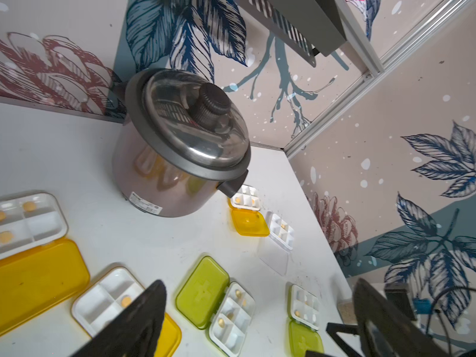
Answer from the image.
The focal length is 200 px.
Operator: How does the arm need to move the fingertips, in the gripper frame, to reach the orange-yellow lid at 26,288? I need it in cm. No need to be exact.
Robot: Left by 27 cm; down by 13 cm; forward by 9 cm
